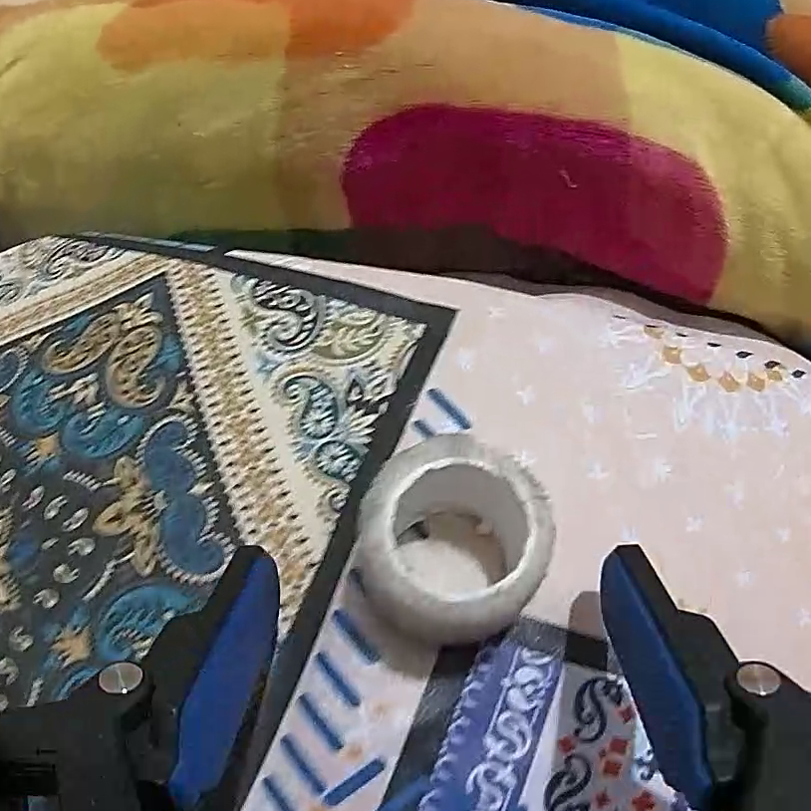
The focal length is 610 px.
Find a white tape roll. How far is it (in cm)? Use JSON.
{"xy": [447, 472], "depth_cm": 11.8}
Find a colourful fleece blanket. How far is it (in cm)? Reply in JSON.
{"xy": [265, 23], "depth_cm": 17.9}
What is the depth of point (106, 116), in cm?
18.1
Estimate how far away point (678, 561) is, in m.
0.126
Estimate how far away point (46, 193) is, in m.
0.192
